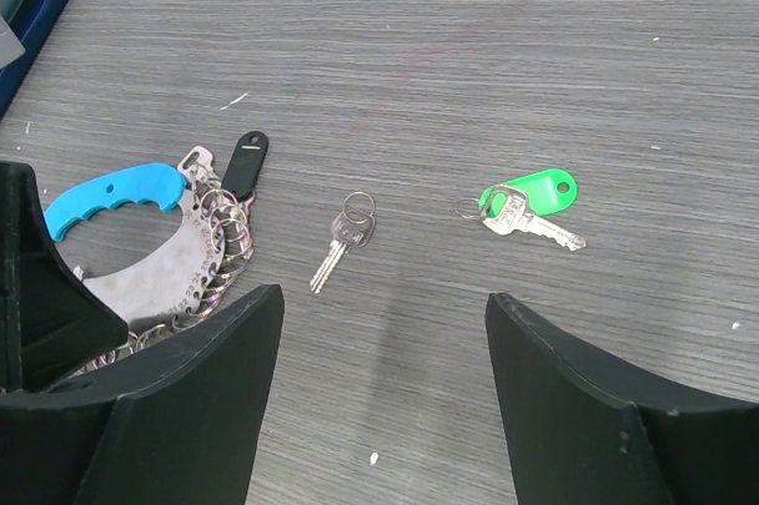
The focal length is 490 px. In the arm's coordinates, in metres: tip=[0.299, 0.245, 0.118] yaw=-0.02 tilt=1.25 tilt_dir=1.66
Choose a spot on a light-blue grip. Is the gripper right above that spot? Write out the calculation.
Light-blue grip: pixel (154, 182)
Where the gripper would land: (445, 352)
Error right in the image ≈ -0.184 m
Error up in the image ≈ 0.113 m
Image right, in the arm's axes = (cos(yaw), sin(yaw)) = (cos(-0.02), sin(-0.02)) = (1.000, -0.020)
Image up, in the arm's axes = (-sin(yaw), cos(yaw)) = (0.020, 1.000)
Move = error right * image right + error up * image up = -0.184 * (1.000, -0.020) + 0.113 * (0.020, 1.000) = (-0.182, 0.117) m
Goal = tip + move = (0.299, 0.245) + (-0.182, 0.117) = (0.117, 0.362) m
Length of the move = sqrt((-0.182)^2 + 0.117^2) = 0.216 m
Lined up (within 0.02 m)? 0.216 >= 0.02, so no
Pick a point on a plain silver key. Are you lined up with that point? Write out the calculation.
Plain silver key: pixel (351, 235)
Where the gripper would land: (445, 352)
Error right in the image ≈ -0.049 m
Error up in the image ≈ 0.066 m
Image right, in the arm's axes = (cos(yaw), sin(yaw)) = (cos(-0.02), sin(-0.02)) = (1.000, -0.020)
Image up, in the arm's axes = (-sin(yaw), cos(yaw)) = (0.020, 1.000)
Move = error right * image right + error up * image up = -0.049 * (1.000, -0.020) + 0.066 * (0.020, 1.000) = (-0.048, 0.067) m
Goal = tip + move = (0.299, 0.245) + (-0.048, 0.067) = (0.251, 0.312) m
Length of the move = sqrt((-0.048)^2 + 0.067^2) = 0.082 m
Lined up (within 0.02 m)? 0.082 >= 0.02, so no
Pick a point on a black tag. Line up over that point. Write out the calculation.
Black tag: pixel (240, 180)
Where the gripper would land: (445, 352)
Error right in the image ≈ -0.121 m
Error up in the image ≈ 0.108 m
Image right, in the arm's axes = (cos(yaw), sin(yaw)) = (cos(-0.02), sin(-0.02)) = (1.000, -0.020)
Image up, in the arm's axes = (-sin(yaw), cos(yaw)) = (0.020, 1.000)
Move = error right * image right + error up * image up = -0.121 * (1.000, -0.020) + 0.108 * (0.020, 1.000) = (-0.119, 0.110) m
Goal = tip + move = (0.299, 0.245) + (-0.119, 0.110) = (0.180, 0.355) m
Length of the move = sqrt((-0.119)^2 + 0.110^2) = 0.162 m
Lined up before the move (within 0.02 m)? 0.162 >= 0.02, so no
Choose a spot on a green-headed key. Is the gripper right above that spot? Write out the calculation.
Green-headed key: pixel (551, 188)
Where the gripper would land: (445, 352)
Error right in the image ≈ 0.057 m
Error up in the image ≈ 0.079 m
Image right, in the arm's axes = (cos(yaw), sin(yaw)) = (cos(-0.02), sin(-0.02)) = (1.000, -0.020)
Image up, in the arm's axes = (-sin(yaw), cos(yaw)) = (0.020, 1.000)
Move = error right * image right + error up * image up = 0.057 * (1.000, -0.020) + 0.079 * (0.020, 1.000) = (0.059, 0.078) m
Goal = tip + move = (0.299, 0.245) + (0.059, 0.078) = (0.358, 0.323) m
Length of the move = sqrt(0.059^2 + 0.078^2) = 0.098 m
Lined up (within 0.02 m)? 0.098 >= 0.02, so no
